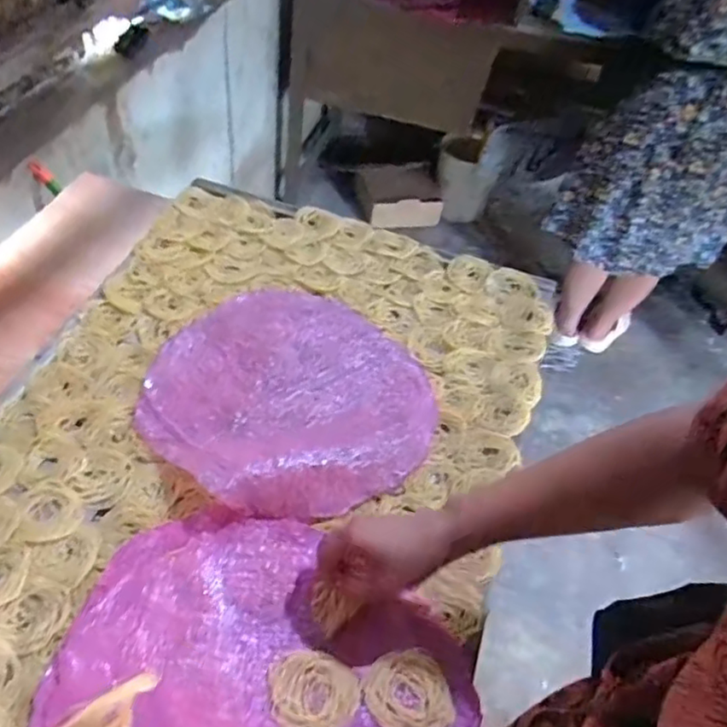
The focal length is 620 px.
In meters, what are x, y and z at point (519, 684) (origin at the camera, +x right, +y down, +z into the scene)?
(0.331, 0.696, 1.348)

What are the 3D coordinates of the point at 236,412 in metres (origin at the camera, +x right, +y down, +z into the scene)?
(-0.154, 0.060, 0.731)

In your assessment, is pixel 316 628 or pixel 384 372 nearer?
pixel 316 628

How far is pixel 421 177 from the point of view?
237.1 centimetres

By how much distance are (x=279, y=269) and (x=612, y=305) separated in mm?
1386

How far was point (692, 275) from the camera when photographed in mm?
2155

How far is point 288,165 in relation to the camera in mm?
2323

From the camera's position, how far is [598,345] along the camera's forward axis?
81.57 inches

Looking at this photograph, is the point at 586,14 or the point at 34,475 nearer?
the point at 34,475

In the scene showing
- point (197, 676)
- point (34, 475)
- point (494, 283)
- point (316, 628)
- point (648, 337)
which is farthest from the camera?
point (648, 337)

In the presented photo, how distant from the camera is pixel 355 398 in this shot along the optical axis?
0.781 meters

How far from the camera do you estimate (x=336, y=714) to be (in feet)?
1.746

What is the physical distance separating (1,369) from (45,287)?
0.144 m

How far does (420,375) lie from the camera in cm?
83.3

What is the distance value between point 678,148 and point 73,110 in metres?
1.320

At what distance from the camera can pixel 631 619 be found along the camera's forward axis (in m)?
0.550

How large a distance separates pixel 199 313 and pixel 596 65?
1.401 m

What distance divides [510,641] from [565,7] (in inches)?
61.44

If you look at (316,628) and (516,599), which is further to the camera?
(516,599)

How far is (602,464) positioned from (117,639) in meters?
0.450

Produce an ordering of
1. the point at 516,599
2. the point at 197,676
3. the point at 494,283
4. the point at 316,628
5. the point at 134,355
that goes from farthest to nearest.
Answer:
1. the point at 516,599
2. the point at 494,283
3. the point at 134,355
4. the point at 316,628
5. the point at 197,676

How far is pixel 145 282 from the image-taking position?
2.883 feet

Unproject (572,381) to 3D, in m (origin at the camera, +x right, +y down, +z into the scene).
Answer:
(0.630, 0.064, 2.009)
